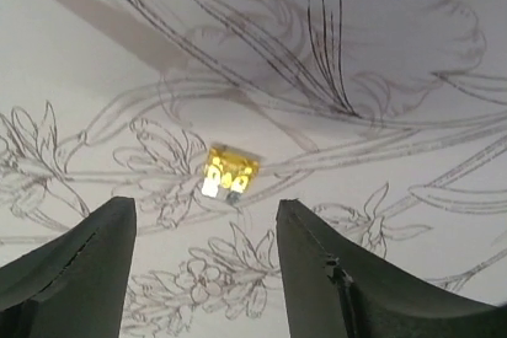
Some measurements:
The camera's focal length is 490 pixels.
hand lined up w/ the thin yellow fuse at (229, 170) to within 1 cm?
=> No
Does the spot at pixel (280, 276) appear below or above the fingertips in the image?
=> Below
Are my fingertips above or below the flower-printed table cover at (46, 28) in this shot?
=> Below
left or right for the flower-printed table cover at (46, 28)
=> Left
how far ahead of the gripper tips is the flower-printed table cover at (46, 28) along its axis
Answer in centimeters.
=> 5.4 cm
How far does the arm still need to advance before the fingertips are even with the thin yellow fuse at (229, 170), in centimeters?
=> 2.9 cm
